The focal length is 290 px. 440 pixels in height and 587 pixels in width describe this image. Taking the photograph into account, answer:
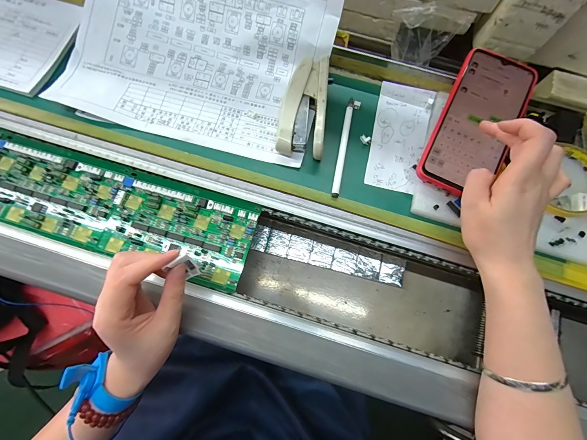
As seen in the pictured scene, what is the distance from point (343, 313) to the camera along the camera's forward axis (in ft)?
1.318

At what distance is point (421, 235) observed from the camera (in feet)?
1.021

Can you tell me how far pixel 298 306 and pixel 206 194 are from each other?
0.640 feet

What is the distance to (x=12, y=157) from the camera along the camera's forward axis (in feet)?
1.091

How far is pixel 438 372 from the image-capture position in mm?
281

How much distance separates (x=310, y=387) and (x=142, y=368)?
26.1cm

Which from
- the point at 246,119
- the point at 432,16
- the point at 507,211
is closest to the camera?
the point at 507,211

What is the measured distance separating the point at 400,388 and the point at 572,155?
1.030 feet

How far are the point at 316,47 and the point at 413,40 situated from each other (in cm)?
16.3

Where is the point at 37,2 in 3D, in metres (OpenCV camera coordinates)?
(-0.329, -0.280, 0.377)

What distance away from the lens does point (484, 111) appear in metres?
0.312

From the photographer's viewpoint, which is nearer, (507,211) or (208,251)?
(507,211)

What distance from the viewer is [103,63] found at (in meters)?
0.349

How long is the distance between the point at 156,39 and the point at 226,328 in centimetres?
34.7

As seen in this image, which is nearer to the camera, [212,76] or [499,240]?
[499,240]

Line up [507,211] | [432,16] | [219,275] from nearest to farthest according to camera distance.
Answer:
[507,211] < [219,275] < [432,16]

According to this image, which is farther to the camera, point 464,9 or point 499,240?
point 464,9

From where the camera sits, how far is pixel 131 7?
34.7 centimetres

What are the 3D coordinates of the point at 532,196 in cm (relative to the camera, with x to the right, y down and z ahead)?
(19.0, -1.9, 23.4)

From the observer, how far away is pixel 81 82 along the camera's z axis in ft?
1.125

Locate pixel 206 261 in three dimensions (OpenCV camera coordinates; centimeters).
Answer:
(-9.2, 4.4, 31.1)

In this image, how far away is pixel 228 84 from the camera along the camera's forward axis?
0.354 m

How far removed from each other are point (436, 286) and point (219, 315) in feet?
0.981
